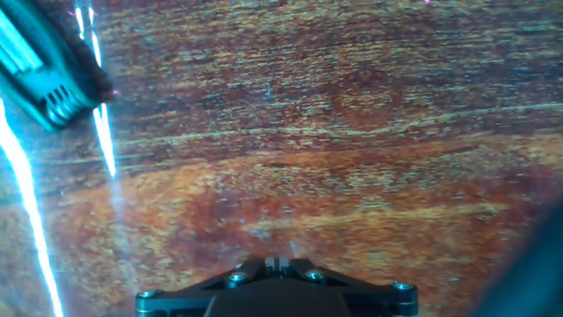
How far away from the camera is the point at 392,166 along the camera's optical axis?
27.4cm

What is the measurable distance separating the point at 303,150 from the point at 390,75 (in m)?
0.07

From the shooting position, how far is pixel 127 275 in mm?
284

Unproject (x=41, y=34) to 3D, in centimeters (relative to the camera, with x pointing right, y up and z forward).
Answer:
(-14.5, 7.2, 23.9)

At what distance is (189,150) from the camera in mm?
270

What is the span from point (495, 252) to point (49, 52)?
32.3cm

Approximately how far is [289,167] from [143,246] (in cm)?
11.7

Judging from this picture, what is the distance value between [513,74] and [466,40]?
40 millimetres

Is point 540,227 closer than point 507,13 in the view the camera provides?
No

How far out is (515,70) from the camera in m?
0.26

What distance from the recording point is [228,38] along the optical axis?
10.17 inches

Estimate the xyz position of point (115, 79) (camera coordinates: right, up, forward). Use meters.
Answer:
(-0.110, 0.049, 0.261)

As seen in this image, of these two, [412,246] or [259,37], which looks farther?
[412,246]

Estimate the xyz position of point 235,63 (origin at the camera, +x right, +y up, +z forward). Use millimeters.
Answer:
(-32, 60, 261)

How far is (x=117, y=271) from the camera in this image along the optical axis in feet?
0.93

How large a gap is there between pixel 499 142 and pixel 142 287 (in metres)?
0.27

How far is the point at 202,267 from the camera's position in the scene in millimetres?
284

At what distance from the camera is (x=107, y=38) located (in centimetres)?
25.7

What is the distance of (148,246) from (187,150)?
0.247 feet

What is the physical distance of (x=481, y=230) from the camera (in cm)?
28.2

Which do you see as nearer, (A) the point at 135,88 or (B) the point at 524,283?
(A) the point at 135,88
